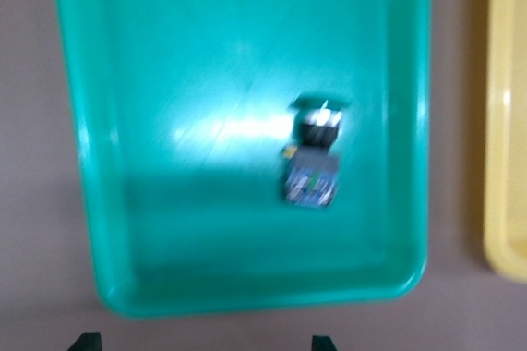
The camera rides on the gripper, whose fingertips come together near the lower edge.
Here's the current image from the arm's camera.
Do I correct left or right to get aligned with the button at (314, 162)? That's right.
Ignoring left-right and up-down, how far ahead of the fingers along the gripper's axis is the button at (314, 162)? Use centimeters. 9.9cm forward.
